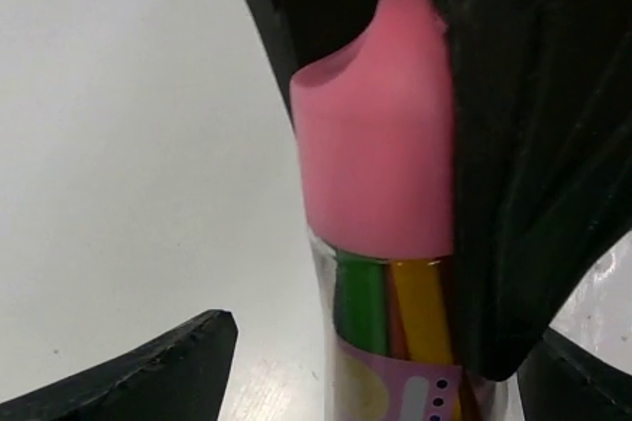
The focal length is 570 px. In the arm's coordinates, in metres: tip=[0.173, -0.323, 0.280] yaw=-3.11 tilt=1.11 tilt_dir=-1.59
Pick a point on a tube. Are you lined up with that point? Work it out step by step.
Tube: pixel (397, 405)
Going straight down, the gripper lands at: (370, 328)
Gap right in the image ≈ 0.004 m
Gap up in the image ≈ -0.019 m
Image right, in the arm's axes = (cos(yaw), sin(yaw)) = (cos(-3.11), sin(-3.11)) = (-1.000, -0.032)
Image up, in the arm's axes = (-sin(yaw), cos(yaw)) = (0.032, -1.000)
Move = gap right × image right + gap up × image up = 0.004 × (-1.000, -0.032) + (-0.019) × (0.032, -1.000) = (-0.005, 0.019) m
Target = tip + move = (0.173, -0.323) + (-0.005, 0.019) = (0.168, -0.304) m
Distance to move = √((-0.005)² + 0.019²) = 0.01965 m
Lined up (within 0.02 m)? 0.01965 < 0.02, so yes
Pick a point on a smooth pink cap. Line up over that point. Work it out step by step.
Smooth pink cap: pixel (374, 145)
Going straight down, the gripper lands at: (370, 328)
Gap right in the image ≈ -0.003 m
Gap up in the image ≈ 0.024 m
Image right, in the arm's axes = (cos(yaw), sin(yaw)) = (cos(-3.11), sin(-3.11)) = (-1.000, -0.032)
Image up, in the arm's axes = (-sin(yaw), cos(yaw)) = (0.032, -1.000)
Move = gap right × image right + gap up × image up = -0.003 × (-1.000, -0.032) + 0.024 × (0.032, -1.000) = (0.004, -0.024) m
Target = tip + move = (0.173, -0.323) + (0.004, -0.024) = (0.177, -0.347) m
Distance to move = √(0.004² + (-0.024)²) = 0.024 m
Lined up before moving (within 0.02 m)? 0.024 ≥ 0.02, so no
